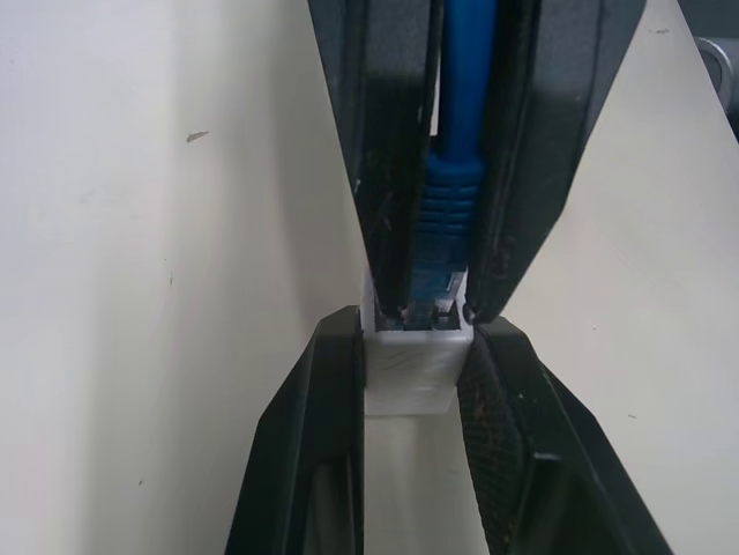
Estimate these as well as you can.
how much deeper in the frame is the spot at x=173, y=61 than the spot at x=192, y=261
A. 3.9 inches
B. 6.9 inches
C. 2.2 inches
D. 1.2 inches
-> D. 1.2 inches
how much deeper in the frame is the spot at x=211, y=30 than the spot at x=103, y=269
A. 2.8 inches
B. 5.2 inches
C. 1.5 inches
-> C. 1.5 inches
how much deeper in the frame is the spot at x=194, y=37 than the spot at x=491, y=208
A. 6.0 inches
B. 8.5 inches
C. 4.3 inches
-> C. 4.3 inches
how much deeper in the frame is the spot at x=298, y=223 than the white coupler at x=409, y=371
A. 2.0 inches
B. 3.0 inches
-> A. 2.0 inches
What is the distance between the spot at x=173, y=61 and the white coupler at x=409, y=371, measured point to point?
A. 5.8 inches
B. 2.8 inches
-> A. 5.8 inches
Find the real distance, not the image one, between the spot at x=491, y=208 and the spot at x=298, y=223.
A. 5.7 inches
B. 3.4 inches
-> B. 3.4 inches
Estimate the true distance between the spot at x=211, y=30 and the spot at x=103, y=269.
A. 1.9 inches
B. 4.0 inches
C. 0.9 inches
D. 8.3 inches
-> B. 4.0 inches
